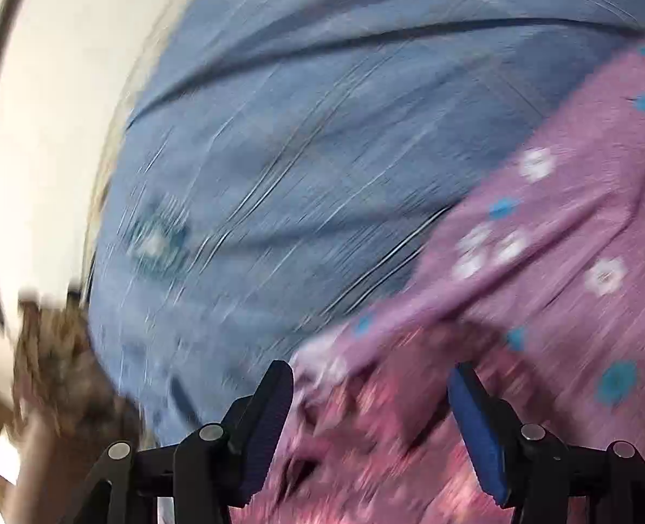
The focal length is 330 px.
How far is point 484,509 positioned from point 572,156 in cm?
21.8

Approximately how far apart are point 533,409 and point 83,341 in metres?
0.96

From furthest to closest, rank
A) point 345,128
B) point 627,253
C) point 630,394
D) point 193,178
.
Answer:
1. point 193,178
2. point 345,128
3. point 627,253
4. point 630,394

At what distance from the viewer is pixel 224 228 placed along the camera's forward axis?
1.209ft

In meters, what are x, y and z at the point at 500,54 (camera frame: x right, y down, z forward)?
(0.134, -0.169, 0.200)

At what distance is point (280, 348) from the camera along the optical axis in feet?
1.35

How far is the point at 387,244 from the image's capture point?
1.020 ft

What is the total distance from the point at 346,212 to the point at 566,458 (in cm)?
27.6

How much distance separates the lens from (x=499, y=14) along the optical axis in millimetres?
185

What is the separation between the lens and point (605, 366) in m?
0.12

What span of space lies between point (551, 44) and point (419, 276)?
0.764 ft

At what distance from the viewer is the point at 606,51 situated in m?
0.16

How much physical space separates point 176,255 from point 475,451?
0.42 meters

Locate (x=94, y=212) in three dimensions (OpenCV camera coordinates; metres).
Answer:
(-0.616, -0.139, 0.736)

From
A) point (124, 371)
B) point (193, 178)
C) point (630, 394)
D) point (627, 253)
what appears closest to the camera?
point (630, 394)

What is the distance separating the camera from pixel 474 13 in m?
0.19

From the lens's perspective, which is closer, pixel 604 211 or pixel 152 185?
pixel 604 211

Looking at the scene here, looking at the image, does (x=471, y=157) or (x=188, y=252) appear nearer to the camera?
(x=471, y=157)

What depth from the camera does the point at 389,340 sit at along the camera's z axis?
10.24 inches

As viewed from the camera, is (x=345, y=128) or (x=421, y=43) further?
(x=345, y=128)

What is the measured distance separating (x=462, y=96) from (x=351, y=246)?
17.4 centimetres

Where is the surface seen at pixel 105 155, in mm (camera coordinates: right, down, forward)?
(-528, -257, 648)

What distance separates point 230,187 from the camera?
1.138 ft
